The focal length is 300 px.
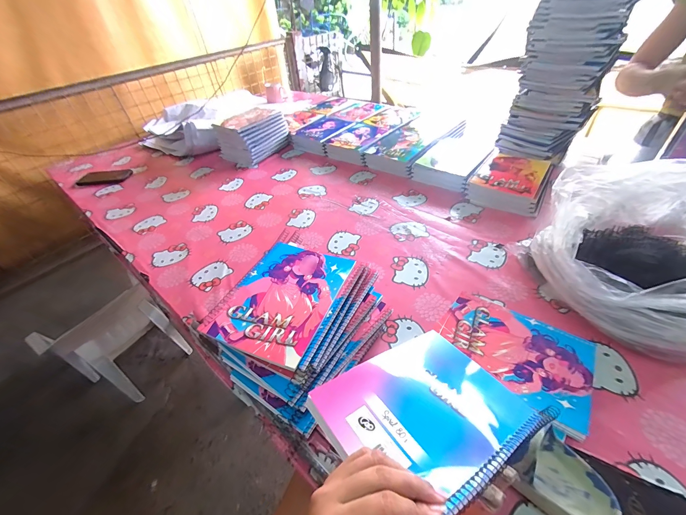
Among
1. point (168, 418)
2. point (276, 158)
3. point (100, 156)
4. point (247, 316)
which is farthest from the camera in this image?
point (168, 418)

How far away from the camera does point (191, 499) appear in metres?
1.139

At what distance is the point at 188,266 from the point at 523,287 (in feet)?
2.239

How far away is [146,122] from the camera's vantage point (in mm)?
1387

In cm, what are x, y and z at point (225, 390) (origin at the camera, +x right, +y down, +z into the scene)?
(-51.9, 58.8, 131.7)

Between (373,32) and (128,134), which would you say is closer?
(128,134)

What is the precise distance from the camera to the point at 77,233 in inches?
54.57

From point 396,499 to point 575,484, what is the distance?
26.3 centimetres

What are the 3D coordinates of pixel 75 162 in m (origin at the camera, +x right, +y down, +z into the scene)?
(-1.067, -0.377, 1.189)

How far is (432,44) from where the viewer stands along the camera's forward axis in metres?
2.105

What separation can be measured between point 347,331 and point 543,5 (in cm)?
91.8

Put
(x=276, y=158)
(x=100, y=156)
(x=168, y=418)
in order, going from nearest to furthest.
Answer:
(x=276, y=158) < (x=100, y=156) < (x=168, y=418)

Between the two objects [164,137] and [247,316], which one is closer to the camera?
[247,316]

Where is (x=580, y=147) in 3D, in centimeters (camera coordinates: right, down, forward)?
(115.6, -53.6, 145.4)

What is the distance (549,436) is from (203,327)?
445mm

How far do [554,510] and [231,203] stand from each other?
86.1cm

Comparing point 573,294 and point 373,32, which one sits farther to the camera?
point 373,32

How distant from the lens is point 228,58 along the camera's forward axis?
1590 millimetres

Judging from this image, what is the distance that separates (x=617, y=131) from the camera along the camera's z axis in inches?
51.76

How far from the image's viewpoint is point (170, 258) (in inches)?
27.04

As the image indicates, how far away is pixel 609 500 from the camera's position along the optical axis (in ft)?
1.010

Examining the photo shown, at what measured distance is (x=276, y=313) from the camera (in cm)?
41.1

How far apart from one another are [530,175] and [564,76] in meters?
0.276
